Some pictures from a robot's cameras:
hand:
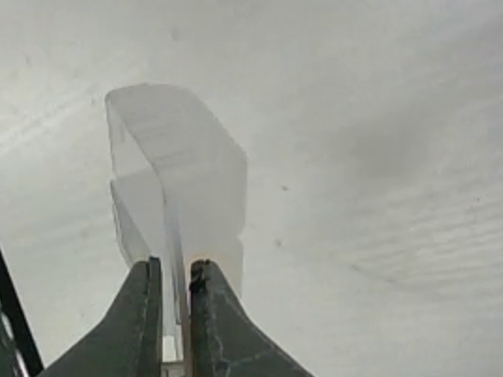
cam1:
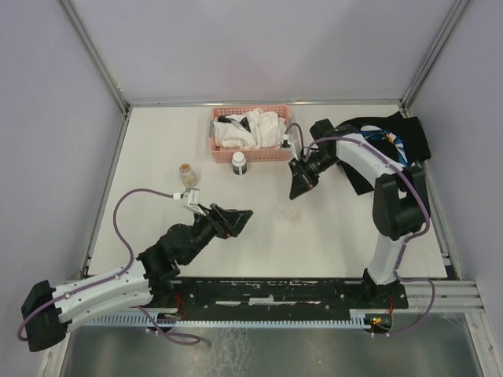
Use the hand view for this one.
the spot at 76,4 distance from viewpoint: 11.5 inches.
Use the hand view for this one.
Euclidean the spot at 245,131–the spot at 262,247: 1.7 inches.
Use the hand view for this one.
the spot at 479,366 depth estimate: 9.2 inches.
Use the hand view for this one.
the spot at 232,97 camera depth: 10.3 inches.
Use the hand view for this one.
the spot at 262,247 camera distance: 10.5 inches.
